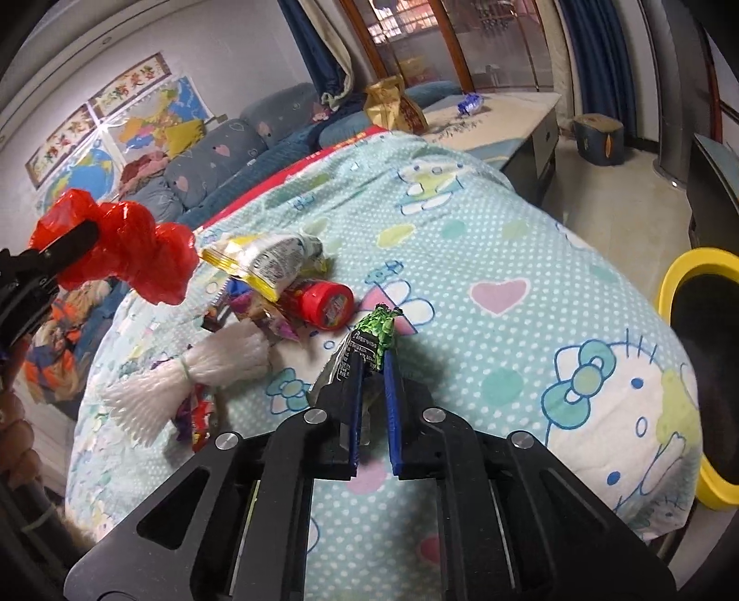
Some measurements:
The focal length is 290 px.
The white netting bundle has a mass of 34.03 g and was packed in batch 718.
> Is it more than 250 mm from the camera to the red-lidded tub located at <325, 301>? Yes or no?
No.
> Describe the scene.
A black gripper with blue-edged jaws holds a green and dark wrapper above a table covered with a light blue cartoon-print cloth. Other wrappers, a red round item and a bundle of white netting lie nearby, and another gripper on the left holds a red plastic bag. Behind are a blue-grey sofa, maps on the wall and dark blue curtains.
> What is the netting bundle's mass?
34.03 g
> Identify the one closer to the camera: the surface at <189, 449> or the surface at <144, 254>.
surface at <144, 254>
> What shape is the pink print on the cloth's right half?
It is a heart shape.
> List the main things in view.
Patterned tablecloth, wrappers, red plastic bag, white netting bundle, sofa, wall maps, curtains, gripper
